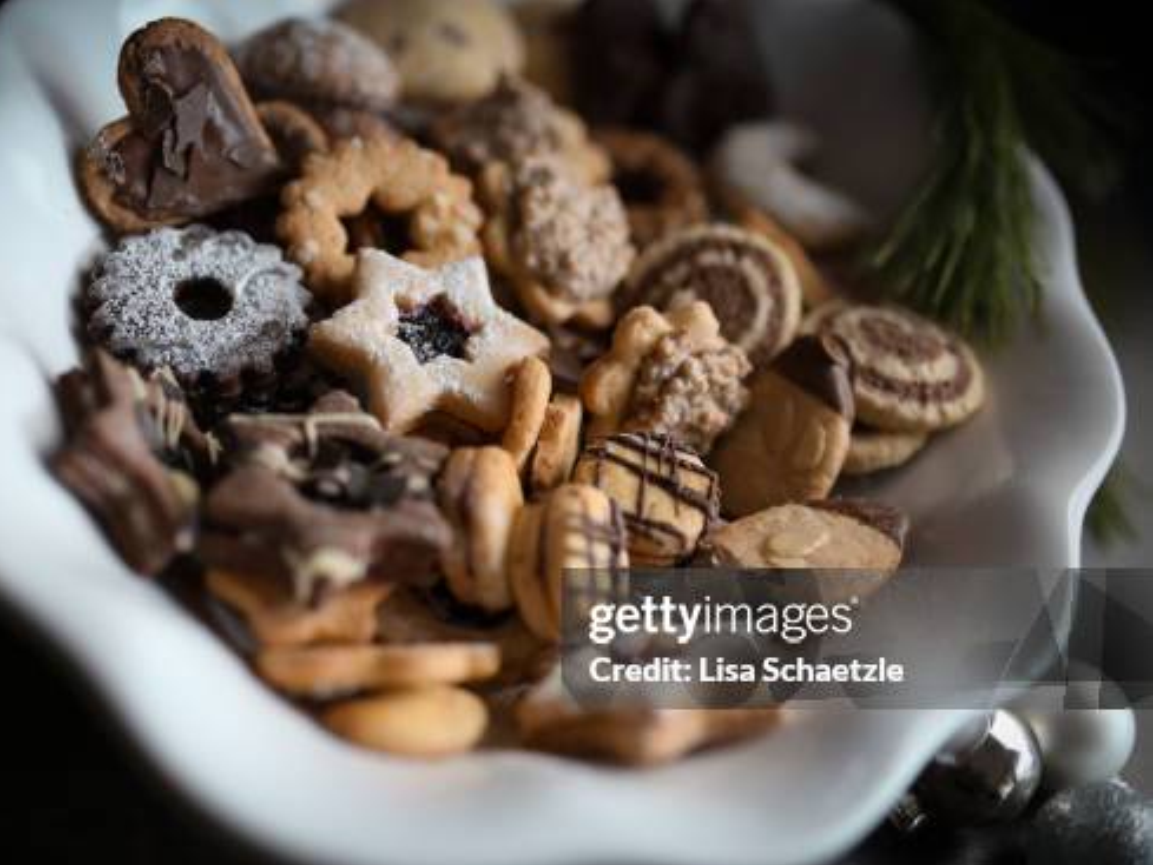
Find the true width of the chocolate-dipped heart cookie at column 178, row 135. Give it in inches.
2 in
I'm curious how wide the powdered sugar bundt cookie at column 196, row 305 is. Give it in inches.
2 in
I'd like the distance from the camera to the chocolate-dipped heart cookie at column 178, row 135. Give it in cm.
48 cm
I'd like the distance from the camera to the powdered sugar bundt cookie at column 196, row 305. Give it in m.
0.48 m
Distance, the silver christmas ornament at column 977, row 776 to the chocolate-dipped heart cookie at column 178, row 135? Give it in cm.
22 cm
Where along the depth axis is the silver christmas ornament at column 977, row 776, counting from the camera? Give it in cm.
45 cm
